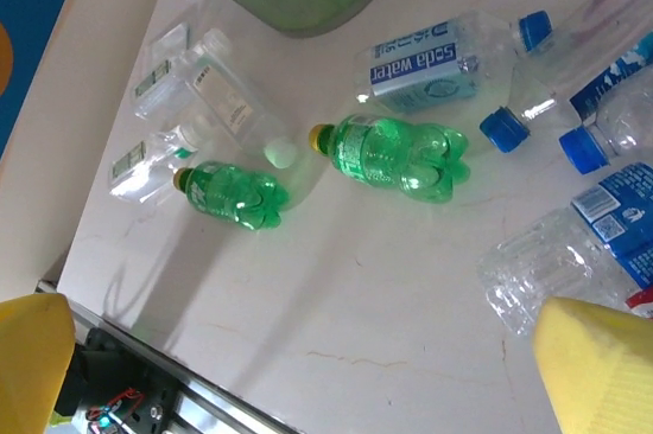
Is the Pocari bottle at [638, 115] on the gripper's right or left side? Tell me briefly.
My answer: right.

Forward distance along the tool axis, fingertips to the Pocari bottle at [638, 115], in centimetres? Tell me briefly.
Close to 19.2cm.

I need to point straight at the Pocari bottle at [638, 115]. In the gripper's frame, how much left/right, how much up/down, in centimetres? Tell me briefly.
Go 20.3cm to the right and 3.4cm down.

